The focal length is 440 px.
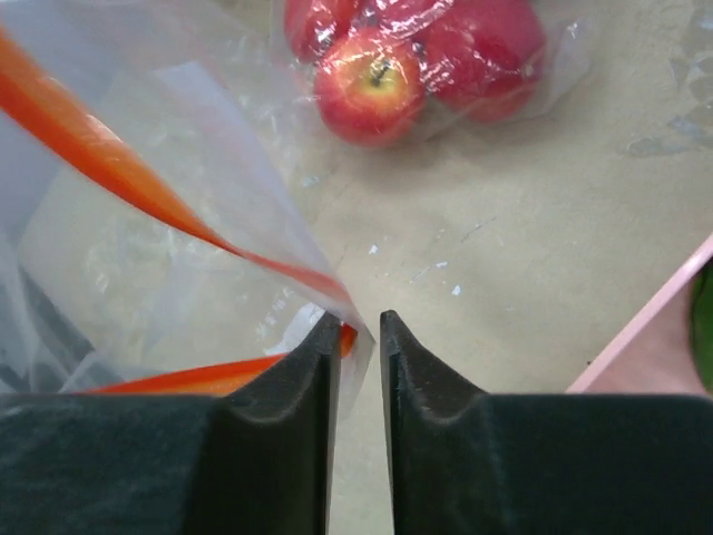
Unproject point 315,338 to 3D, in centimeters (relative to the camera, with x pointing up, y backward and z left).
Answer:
(-1.7, -11.4, 1.2)

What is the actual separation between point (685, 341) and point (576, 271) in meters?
0.07

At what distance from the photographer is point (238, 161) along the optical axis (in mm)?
402

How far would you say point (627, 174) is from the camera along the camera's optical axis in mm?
277

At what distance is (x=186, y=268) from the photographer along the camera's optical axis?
15.95 inches

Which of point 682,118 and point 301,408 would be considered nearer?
point 301,408

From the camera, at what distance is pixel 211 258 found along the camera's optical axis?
39.6cm

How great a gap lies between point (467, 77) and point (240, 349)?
0.27 metres

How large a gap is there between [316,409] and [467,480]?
3.5cm

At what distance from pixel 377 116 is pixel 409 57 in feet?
0.14

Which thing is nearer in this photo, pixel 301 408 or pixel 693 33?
pixel 301 408

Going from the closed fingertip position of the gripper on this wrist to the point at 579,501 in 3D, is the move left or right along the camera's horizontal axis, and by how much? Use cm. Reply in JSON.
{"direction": "right", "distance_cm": 1.6}

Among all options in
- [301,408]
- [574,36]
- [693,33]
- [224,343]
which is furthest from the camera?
[224,343]

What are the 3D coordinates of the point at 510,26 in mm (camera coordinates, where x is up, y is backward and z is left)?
(146, -256, -87)

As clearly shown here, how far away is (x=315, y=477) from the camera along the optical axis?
0.07 m

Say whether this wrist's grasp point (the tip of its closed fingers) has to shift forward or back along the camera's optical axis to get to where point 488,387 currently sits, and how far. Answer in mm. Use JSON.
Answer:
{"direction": "forward", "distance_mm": 134}

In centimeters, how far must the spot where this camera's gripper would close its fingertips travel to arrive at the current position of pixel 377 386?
17.5

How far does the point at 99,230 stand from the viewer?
18.27 inches

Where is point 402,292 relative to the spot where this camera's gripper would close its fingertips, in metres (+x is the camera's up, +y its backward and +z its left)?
(0.002, -0.169, -0.029)

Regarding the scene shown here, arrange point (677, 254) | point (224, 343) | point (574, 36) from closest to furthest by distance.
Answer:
1. point (677, 254)
2. point (574, 36)
3. point (224, 343)

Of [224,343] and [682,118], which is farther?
[224,343]

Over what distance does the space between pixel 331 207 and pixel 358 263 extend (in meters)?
0.05

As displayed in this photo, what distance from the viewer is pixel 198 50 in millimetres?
459

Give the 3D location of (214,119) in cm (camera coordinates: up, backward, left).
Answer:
(15.0, -42.6, 14.6)

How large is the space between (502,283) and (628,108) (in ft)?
0.46

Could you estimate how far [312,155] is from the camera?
37.5 centimetres

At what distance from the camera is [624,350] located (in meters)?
0.26
